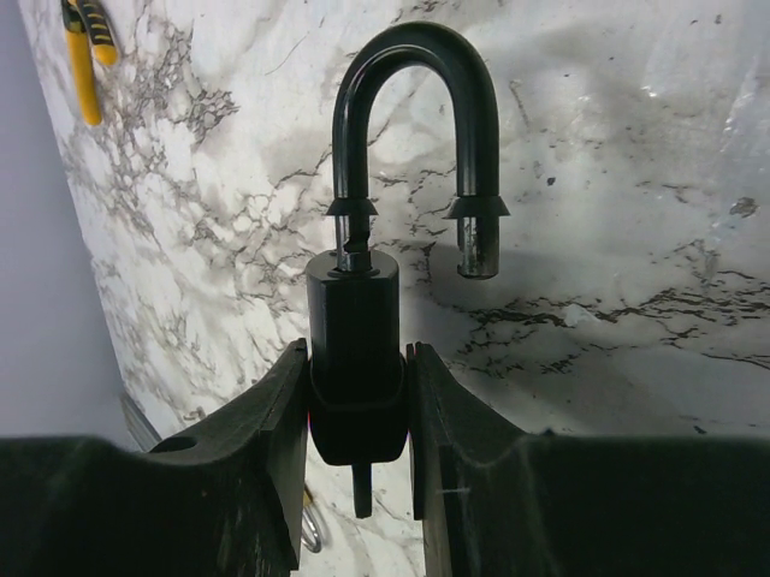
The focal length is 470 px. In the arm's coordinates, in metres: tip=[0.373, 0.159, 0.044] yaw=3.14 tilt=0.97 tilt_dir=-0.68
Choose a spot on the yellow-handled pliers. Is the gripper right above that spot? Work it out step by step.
Yellow-handled pliers: at (87, 24)
Spot straight below the gripper: (433, 329)
Offset right in the picture ≈ -0.312 m
Offset up in the picture ≈ 0.144 m
Picture right, in the arm's axes = (cos(yaw), sin(yaw)) = (cos(3.14), sin(3.14)) = (-1.000, 0.002)
Picture up, in the arm's axes = (-sin(yaw), cos(yaw)) = (-0.002, -1.000)
Move = offset right × picture right + offset up × picture up = -0.312 × (-1.000, 0.002) + 0.144 × (-0.002, -1.000) = (0.312, -0.145) m
Goal = tip + move = (0.373, 0.159) + (0.312, -0.145) = (0.685, 0.014) m
Distance to move = √(0.312² + (-0.145)²) = 0.344 m
Lined up (within 0.02 m)? 0.344 ≥ 0.02, so no
